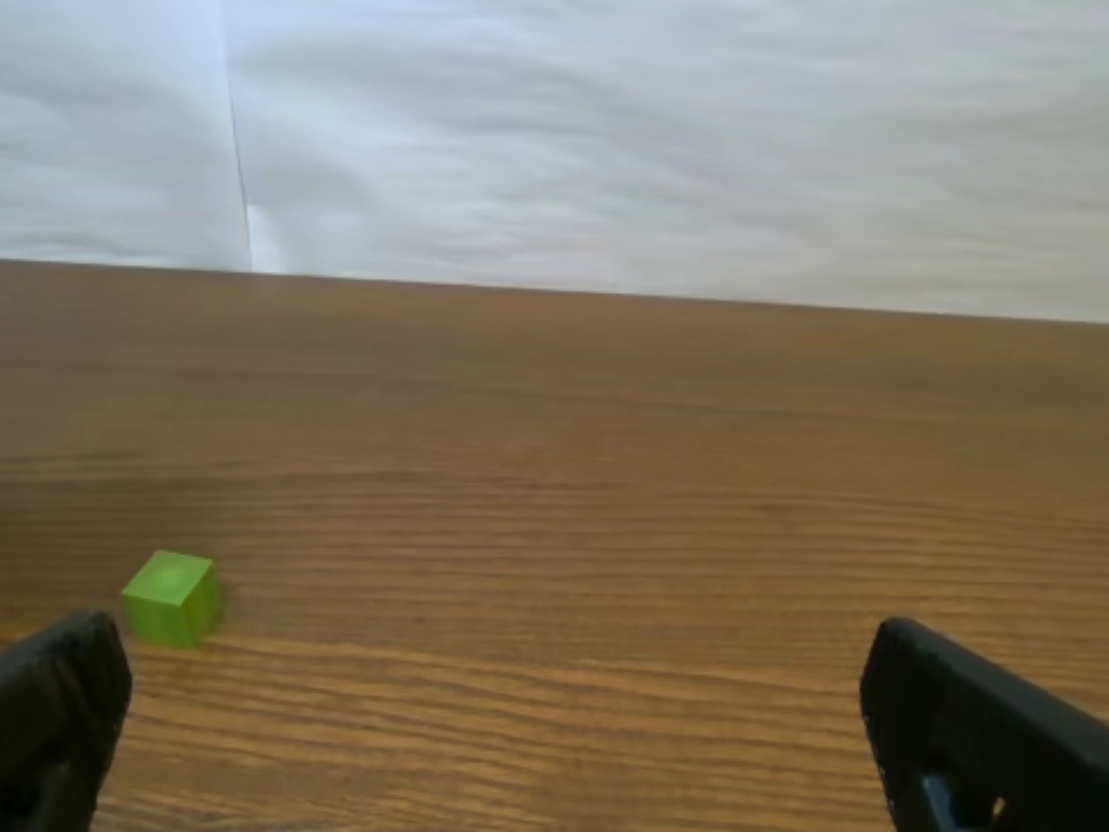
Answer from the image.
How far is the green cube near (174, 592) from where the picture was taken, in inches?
Approx. 11.8 in
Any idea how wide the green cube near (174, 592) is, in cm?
Approx. 3.8 cm
